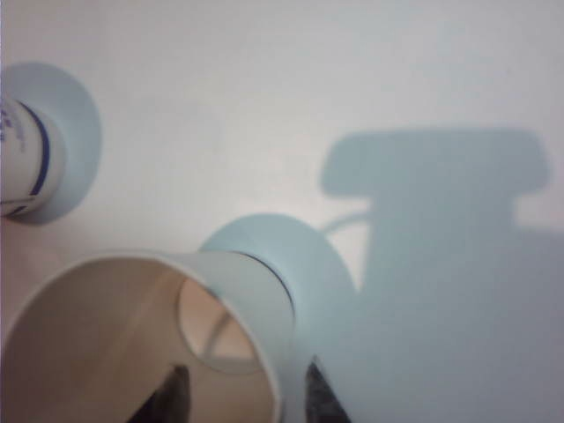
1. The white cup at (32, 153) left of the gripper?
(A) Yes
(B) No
(A) Yes
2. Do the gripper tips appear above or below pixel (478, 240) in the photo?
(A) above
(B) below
(B) below
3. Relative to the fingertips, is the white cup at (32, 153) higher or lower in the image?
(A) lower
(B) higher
(B) higher
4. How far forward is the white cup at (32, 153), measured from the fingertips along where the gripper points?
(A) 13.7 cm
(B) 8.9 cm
(B) 8.9 cm
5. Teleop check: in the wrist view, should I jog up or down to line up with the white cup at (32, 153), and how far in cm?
Up 1.5 cm.
